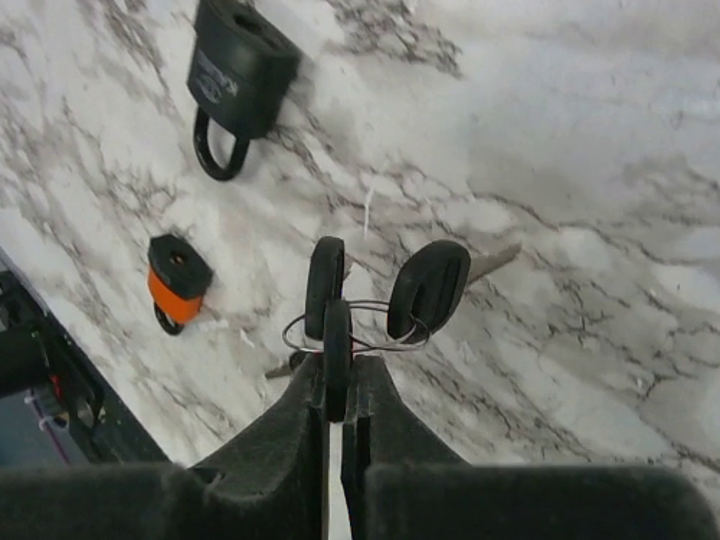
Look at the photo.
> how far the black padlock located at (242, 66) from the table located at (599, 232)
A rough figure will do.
around 0.17 m
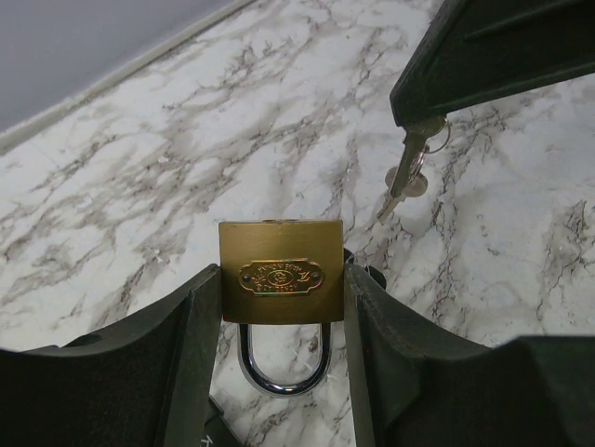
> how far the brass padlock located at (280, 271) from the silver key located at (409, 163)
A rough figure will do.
around 0.07 m
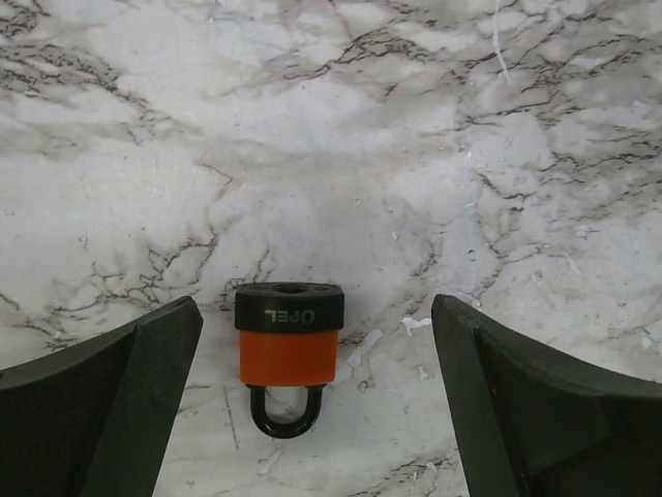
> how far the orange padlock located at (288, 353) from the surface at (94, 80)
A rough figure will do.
around 0.14 m
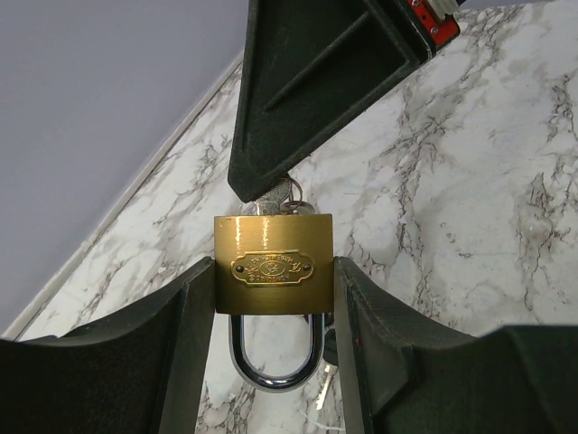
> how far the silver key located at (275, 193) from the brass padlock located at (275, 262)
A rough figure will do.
around 0.03 m
